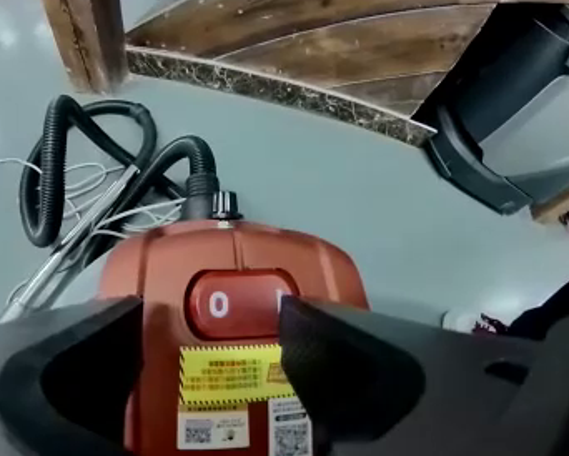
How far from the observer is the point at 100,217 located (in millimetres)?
440

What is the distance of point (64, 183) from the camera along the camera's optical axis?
0.267 meters

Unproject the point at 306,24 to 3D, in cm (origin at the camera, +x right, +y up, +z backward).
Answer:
(9.0, 51.9, -53.4)

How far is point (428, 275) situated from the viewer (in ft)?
2.412

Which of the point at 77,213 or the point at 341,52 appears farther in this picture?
the point at 341,52

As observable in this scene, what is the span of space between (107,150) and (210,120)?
323mm

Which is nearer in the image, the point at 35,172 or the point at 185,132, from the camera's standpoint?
the point at 35,172

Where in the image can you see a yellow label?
(230, 375)

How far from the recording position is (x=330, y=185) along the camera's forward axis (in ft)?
2.377

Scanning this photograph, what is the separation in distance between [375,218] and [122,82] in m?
0.904

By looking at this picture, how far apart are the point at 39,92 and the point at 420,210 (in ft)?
4.352

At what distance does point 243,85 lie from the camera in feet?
2.334

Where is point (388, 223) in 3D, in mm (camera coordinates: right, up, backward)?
(303, 7, -746)

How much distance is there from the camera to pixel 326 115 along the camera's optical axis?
81.8 centimetres

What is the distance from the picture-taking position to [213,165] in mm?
327

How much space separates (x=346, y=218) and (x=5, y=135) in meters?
1.039

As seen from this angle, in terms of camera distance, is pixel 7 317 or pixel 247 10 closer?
pixel 7 317

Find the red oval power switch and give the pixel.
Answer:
[237, 303]

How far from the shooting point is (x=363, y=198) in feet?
2.450
